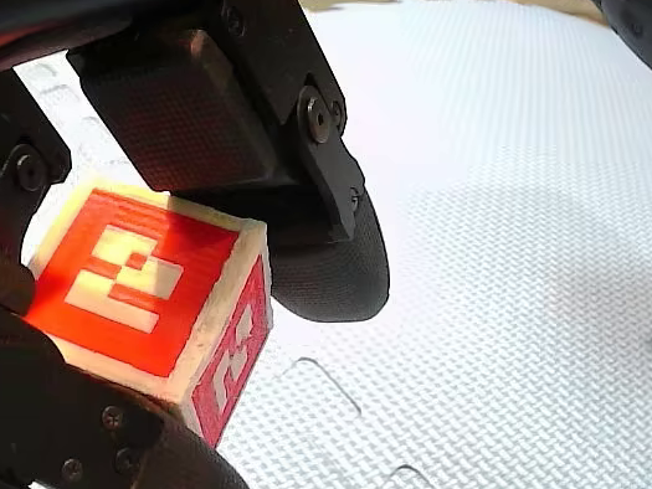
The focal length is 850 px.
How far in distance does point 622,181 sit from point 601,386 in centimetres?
16.6

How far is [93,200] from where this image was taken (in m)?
0.127

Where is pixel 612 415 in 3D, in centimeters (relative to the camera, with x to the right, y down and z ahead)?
(9.6, 5.5, 25.6)

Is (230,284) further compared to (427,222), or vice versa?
(427,222)

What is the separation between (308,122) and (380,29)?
47.8 cm

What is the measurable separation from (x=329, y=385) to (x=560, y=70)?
35.2 centimetres

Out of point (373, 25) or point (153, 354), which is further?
point (373, 25)

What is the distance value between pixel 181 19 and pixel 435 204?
26.6cm

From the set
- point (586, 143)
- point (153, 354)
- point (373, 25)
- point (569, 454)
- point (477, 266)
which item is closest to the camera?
point (153, 354)

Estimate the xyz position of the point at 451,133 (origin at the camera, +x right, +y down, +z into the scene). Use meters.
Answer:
(0.065, -0.058, 0.431)

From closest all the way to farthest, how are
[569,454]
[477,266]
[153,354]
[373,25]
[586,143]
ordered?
1. [153,354]
2. [569,454]
3. [477,266]
4. [586,143]
5. [373,25]

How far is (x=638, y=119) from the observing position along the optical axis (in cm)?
47.6

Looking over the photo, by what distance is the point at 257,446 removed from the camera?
0.242 metres

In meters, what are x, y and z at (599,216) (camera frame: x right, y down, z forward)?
(0.126, -0.013, 0.366)

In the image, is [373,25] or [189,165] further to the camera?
[373,25]

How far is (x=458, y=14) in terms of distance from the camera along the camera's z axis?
2.054 ft

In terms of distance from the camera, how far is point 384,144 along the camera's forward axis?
415mm

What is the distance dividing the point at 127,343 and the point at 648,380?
0.216 m

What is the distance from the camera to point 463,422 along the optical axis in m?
0.252

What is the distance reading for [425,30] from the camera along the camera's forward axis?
58.2cm

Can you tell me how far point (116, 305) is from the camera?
11.5 cm

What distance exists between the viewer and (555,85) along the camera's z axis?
0.509 metres

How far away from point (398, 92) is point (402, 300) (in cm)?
20.6
